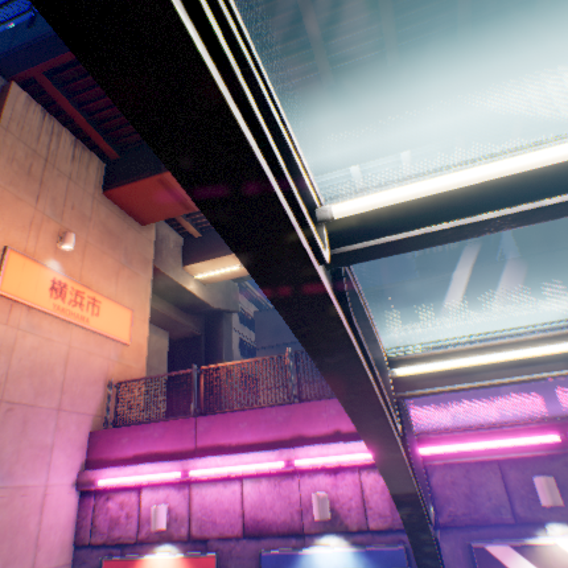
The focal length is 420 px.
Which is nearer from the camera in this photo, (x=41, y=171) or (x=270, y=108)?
(x=270, y=108)

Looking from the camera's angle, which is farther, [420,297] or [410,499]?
[420,297]

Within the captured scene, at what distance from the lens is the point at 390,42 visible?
1028cm

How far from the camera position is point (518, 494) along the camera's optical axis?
7502mm

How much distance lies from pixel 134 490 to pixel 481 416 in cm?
739

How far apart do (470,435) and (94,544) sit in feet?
26.7

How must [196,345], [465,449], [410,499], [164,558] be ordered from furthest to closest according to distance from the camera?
[196,345] > [164,558] > [465,449] > [410,499]

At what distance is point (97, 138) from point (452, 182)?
41.6ft

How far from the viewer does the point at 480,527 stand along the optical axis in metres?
7.54

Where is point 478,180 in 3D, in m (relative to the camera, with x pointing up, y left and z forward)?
(0.53, -0.98, 2.13)

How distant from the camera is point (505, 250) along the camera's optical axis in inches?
1276

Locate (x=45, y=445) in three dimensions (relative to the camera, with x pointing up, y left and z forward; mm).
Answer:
(-3457, 5170, 9331)

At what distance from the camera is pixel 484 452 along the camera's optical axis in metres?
7.04

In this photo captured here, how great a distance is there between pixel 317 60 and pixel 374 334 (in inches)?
355

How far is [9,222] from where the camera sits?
30.6 feet

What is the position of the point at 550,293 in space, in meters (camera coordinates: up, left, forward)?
(-0.50, -16.91, 27.64)

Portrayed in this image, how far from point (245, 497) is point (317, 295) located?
8.05 meters

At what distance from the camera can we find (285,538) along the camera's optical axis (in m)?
8.42

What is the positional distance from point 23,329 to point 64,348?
4.03 ft

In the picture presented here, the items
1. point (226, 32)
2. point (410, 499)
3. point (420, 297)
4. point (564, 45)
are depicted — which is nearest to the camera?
point (226, 32)

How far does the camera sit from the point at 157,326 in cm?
1961

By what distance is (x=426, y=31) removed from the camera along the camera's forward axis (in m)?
10.4

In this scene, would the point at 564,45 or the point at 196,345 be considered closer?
the point at 564,45
